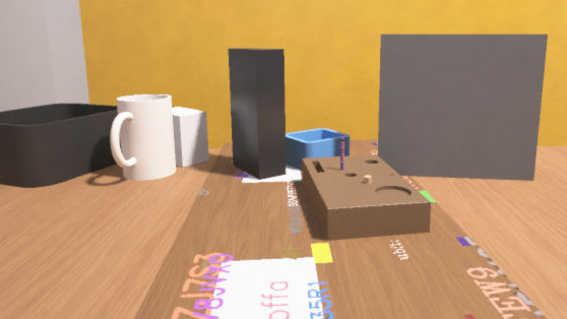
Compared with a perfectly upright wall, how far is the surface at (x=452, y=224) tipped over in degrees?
89 deg

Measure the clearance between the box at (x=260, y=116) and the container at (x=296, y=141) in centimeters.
2.6 cm

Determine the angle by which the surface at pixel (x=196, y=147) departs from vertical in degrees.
0 deg

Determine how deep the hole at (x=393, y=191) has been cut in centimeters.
0.4 cm

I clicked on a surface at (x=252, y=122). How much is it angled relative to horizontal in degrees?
90 deg

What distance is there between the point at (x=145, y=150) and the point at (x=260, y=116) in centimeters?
15.9 cm

